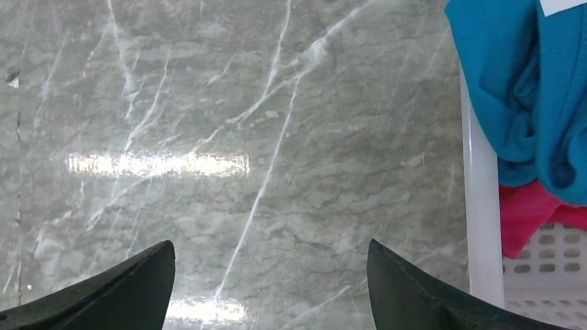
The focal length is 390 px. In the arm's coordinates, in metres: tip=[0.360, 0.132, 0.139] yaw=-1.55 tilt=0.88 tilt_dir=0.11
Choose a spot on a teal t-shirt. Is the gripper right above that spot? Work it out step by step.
Teal t-shirt: pixel (520, 80)
Going straight down, the gripper lands at: (297, 230)
Gap right in the image ~ 0.096 m
Gap up in the image ~ 0.066 m
Image right, in the arm's axes = (cos(yaw), sin(yaw)) = (cos(-1.55), sin(-1.55)) = (0.021, -1.000)
Image up, in the arm's axes = (-sin(yaw), cos(yaw)) = (1.000, 0.021)
Move = gap right * image right + gap up * image up = 0.096 * (0.021, -1.000) + 0.066 * (1.000, 0.021) = (0.068, -0.095) m
New position = tip + move = (0.360, 0.132) + (0.068, -0.095) = (0.428, 0.037) m
Distance to move = sqrt(0.068**2 + (-0.095)**2) = 0.117 m
Lined up (within 0.02 m)? 0.117 >= 0.02, so no
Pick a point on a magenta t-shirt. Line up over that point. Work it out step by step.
Magenta t-shirt: pixel (543, 218)
Going straight down, the gripper lands at: (297, 230)
Gap right in the image ~ 0.124 m
Gap up in the image ~ 0.011 m
Image right, in the arm's axes = (cos(yaw), sin(yaw)) = (cos(-1.55), sin(-1.55)) = (0.021, -1.000)
Image up, in the arm's axes = (-sin(yaw), cos(yaw)) = (1.000, 0.021)
Move = gap right * image right + gap up * image up = 0.124 * (0.021, -1.000) + 0.011 * (1.000, 0.021) = (0.014, -0.124) m
New position = tip + move = (0.360, 0.132) + (0.014, -0.124) = (0.374, 0.008) m
Distance to move = sqrt(0.014**2 + (-0.124)**2) = 0.125 m
Already lined up (within 0.02 m)? 0.125 >= 0.02, so no
